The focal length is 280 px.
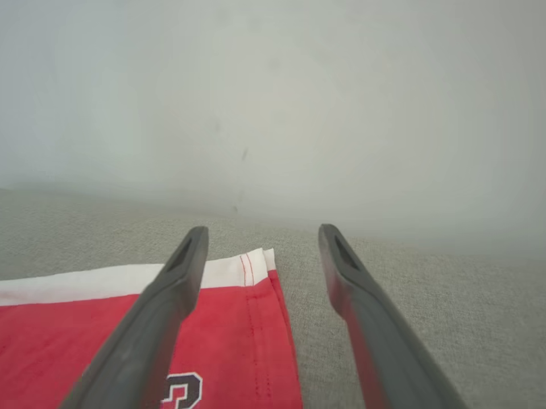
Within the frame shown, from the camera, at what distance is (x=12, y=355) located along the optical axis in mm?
137

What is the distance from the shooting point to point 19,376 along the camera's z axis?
0.13 metres

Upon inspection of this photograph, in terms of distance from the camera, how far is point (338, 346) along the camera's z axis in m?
0.14

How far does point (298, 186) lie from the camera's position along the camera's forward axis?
372 millimetres

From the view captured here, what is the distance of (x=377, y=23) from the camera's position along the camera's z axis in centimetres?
25.7

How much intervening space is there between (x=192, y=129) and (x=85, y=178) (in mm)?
263

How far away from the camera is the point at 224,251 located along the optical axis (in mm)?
222

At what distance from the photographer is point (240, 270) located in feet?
0.64

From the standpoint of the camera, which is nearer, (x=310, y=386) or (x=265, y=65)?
(x=310, y=386)

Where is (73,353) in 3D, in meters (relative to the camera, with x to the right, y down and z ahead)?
(-0.107, 0.080, 0.140)

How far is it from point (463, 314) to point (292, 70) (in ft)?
0.88

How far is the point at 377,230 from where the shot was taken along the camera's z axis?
1.220ft

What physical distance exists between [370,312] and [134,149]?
0.44m

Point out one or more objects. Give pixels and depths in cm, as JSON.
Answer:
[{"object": "garment", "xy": [51, 341], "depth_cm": 14.5}]

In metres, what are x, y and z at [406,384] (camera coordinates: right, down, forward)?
(0.027, 0.036, 0.052)

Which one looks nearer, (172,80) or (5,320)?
(5,320)

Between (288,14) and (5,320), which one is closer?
(5,320)

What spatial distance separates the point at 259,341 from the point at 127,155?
39.1 cm
